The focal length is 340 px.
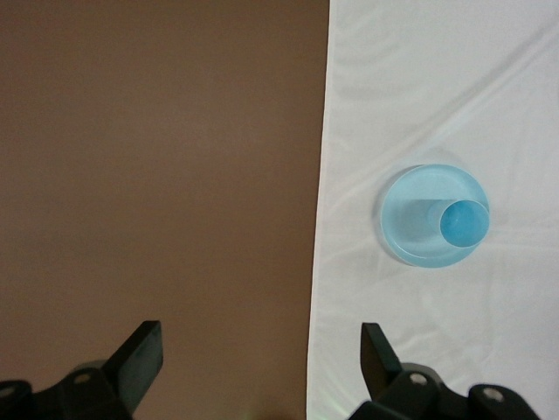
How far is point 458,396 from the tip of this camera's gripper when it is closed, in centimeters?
8.9

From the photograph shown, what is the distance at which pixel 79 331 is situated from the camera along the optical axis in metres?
0.698

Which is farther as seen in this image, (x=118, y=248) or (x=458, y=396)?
(x=118, y=248)

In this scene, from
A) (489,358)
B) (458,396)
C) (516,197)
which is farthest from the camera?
(489,358)

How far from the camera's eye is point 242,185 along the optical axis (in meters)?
0.625

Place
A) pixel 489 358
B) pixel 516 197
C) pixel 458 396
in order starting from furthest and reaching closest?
pixel 489 358
pixel 516 197
pixel 458 396

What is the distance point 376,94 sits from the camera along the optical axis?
1.907ft

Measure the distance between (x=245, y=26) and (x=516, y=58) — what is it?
17.94 inches

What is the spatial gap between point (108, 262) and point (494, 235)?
28.75 inches

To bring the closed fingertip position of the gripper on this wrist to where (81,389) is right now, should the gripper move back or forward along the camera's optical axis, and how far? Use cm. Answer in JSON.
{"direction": "back", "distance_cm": 6.5}

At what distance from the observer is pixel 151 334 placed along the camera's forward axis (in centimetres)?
13.9

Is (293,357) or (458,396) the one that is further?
(293,357)

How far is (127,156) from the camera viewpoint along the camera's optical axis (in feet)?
2.083

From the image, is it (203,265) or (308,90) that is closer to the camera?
(308,90)

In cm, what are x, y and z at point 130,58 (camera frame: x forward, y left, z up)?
(60.7, 27.4, 28.1)

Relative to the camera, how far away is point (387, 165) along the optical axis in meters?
0.597

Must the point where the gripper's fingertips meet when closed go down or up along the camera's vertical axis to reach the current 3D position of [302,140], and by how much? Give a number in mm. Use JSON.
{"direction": "up", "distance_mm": 193}

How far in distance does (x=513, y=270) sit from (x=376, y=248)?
247 mm

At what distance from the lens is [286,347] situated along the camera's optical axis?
66.6 cm

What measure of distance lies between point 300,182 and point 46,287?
562 mm

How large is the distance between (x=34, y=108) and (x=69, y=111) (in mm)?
69

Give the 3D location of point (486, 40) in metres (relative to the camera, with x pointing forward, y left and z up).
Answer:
(0.554, -0.337, 0.285)

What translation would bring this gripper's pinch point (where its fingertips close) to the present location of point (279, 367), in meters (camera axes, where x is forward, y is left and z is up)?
(0.509, -0.006, -0.245)

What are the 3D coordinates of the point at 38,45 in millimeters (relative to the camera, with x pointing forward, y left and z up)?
(617, 447, 309)

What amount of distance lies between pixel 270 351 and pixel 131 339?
1.917 ft

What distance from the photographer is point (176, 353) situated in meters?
0.687

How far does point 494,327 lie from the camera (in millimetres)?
624
